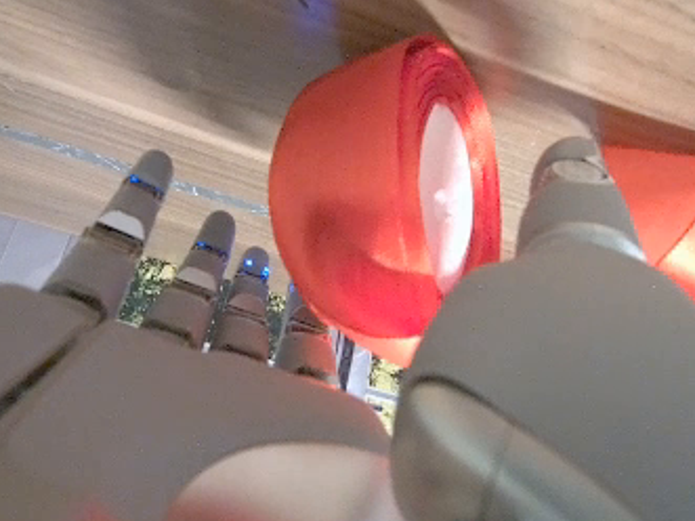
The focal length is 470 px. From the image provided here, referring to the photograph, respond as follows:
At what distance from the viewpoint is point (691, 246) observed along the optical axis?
0.553ft

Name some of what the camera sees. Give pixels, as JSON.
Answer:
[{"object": "spool", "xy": [391, 188]}]

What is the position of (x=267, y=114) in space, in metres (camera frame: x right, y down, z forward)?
(-0.037, -0.062, 0.209)

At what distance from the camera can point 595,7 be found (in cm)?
13.2

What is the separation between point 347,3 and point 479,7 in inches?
1.55

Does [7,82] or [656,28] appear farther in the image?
[7,82]

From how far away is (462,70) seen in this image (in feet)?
0.48

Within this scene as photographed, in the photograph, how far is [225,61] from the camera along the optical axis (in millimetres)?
179

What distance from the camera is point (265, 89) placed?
0.628ft

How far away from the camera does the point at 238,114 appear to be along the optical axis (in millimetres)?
214

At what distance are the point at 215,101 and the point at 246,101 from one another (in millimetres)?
16

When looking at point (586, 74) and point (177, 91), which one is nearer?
point (586, 74)

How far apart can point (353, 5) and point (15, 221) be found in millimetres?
518

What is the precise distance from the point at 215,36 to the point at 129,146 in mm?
128

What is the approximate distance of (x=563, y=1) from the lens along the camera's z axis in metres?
0.13

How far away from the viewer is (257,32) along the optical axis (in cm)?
16.2

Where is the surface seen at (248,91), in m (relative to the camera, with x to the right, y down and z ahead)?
(-0.043, -0.067, 0.195)

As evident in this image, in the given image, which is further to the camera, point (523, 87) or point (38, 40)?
point (38, 40)
